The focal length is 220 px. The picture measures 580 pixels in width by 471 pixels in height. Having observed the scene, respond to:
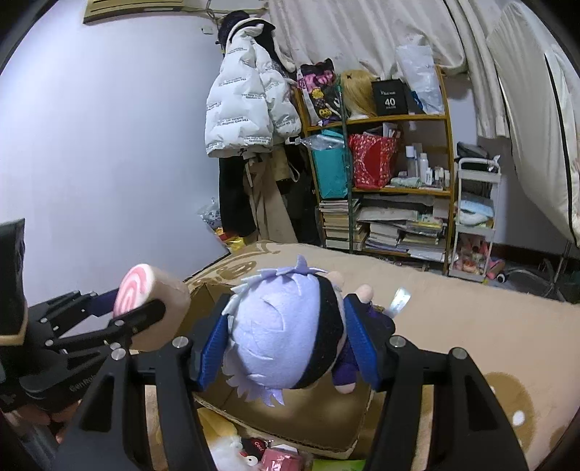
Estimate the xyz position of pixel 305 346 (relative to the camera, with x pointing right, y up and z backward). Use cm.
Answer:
(0.7, -4.7, -9.1)

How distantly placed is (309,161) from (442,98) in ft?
2.613

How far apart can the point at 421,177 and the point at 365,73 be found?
0.554 metres

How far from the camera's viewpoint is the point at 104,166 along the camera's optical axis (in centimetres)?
80.9

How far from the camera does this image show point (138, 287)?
0.507 ft

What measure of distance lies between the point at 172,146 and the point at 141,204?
37.1 cm

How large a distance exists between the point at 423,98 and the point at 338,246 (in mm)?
848

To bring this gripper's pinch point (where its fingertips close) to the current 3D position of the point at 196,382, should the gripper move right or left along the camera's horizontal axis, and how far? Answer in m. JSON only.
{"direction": "left", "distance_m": 0.031}

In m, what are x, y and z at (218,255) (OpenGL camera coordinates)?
(-0.455, -0.097, -1.402)

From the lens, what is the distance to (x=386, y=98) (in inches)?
28.86

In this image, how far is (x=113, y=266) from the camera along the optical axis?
92.3 centimetres

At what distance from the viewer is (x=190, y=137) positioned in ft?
3.705

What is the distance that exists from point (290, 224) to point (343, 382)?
112.5 cm

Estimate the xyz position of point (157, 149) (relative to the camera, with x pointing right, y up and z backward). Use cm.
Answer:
(-72.5, 50.1, -100.6)

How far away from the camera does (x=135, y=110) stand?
848 mm

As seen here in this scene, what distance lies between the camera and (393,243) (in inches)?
39.83

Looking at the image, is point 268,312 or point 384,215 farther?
point 384,215

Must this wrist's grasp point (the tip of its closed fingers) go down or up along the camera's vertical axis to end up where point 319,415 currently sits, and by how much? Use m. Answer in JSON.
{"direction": "down", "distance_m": 0.165}

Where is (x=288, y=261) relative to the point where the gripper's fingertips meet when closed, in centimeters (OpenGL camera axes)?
(-0.3, -1.5, -42.1)

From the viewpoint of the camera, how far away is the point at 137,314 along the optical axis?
131 mm

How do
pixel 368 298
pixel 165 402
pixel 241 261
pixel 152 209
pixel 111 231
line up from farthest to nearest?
pixel 152 209 > pixel 111 231 > pixel 241 261 > pixel 368 298 > pixel 165 402

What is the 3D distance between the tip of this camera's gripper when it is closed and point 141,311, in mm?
113

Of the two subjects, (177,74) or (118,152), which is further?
(177,74)

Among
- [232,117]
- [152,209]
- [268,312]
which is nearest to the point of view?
[268,312]

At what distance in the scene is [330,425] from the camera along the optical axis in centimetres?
18.2

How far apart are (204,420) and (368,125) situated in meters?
1.100

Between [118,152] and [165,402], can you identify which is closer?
[165,402]
